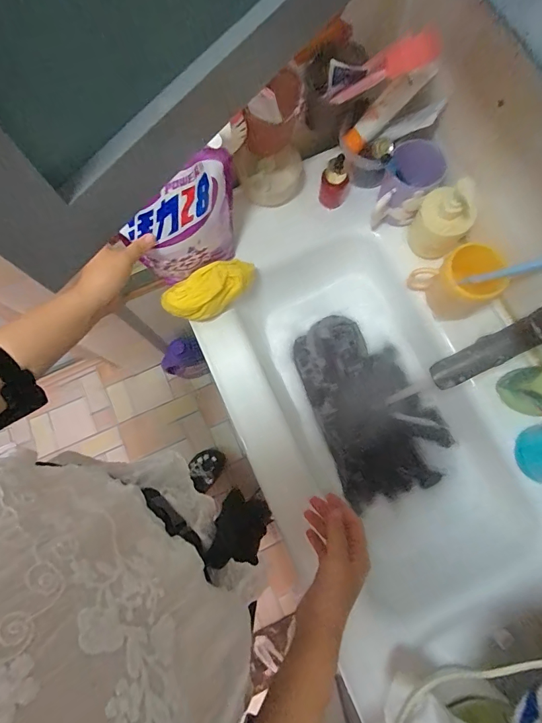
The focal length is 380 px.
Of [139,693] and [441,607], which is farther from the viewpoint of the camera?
[441,607]

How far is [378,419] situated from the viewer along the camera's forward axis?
669 millimetres

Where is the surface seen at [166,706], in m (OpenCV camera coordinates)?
(-0.054, 0.179, 0.196)

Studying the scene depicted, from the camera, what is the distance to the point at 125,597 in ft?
0.74

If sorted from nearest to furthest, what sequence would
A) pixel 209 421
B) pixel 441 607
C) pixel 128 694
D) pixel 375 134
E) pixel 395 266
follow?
pixel 128 694 < pixel 441 607 < pixel 375 134 < pixel 395 266 < pixel 209 421

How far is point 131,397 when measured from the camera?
58.51 inches

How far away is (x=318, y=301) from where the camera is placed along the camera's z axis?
28.71 inches

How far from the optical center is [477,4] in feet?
1.46

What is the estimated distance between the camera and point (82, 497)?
28.4cm

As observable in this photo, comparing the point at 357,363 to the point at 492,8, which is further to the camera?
the point at 357,363

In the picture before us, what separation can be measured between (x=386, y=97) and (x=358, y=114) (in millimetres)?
57

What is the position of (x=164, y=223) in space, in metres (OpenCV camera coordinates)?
(-0.144, -0.187, 0.511)

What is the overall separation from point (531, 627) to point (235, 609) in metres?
0.48

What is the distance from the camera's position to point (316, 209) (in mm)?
684

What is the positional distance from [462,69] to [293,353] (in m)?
0.48

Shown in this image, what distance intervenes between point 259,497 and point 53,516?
1.13 m

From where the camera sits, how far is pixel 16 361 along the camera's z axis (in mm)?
392

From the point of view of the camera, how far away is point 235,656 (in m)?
0.30

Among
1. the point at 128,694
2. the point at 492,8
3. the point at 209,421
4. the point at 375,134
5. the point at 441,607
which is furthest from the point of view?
the point at 209,421

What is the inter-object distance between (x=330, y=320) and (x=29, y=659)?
0.63 metres

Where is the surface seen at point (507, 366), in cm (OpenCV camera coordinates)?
(38.4, 0.8, 61.4)

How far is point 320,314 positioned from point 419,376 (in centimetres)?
21.6
